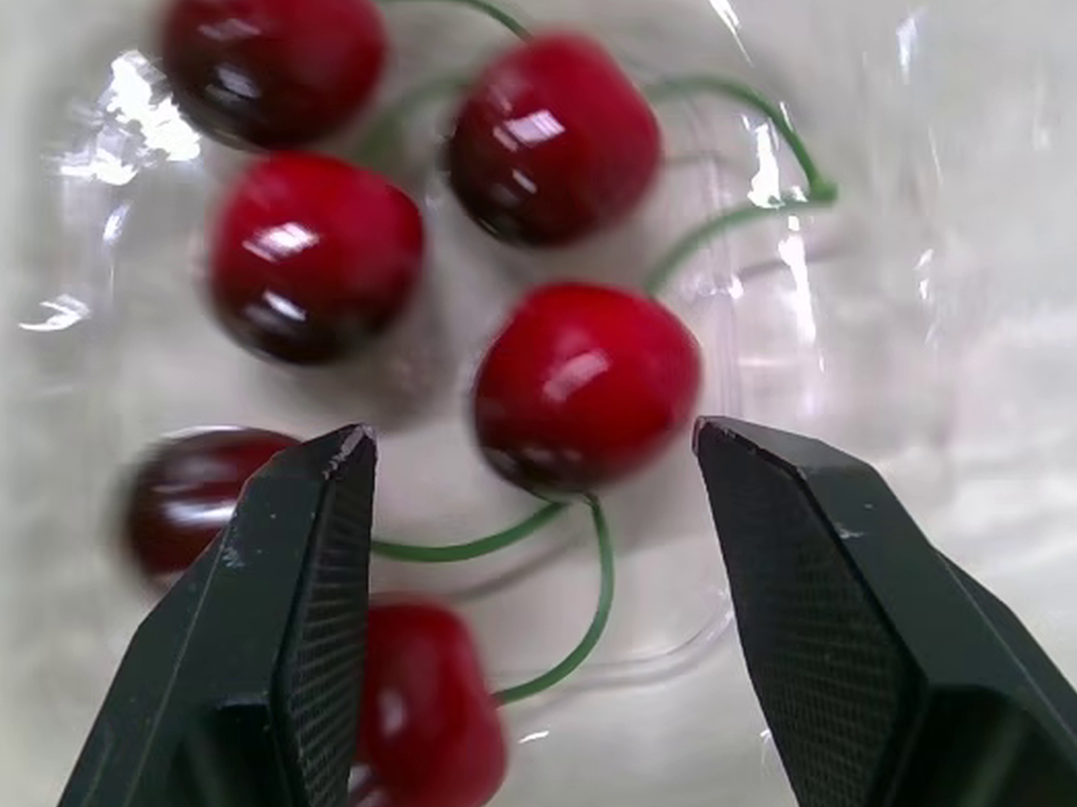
### Suppose someone pokes the paired cherry at pixel [314, 252] so it slides right in the picture; does it go toward the centre or away from the centre of the frame?
Toward the centre

### Turn the image a quarter turn anticlockwise: which of the dark red cherry at pixel [272, 40] or the paired cherry at pixel [314, 252] is then nearer the right-hand edge?
The paired cherry

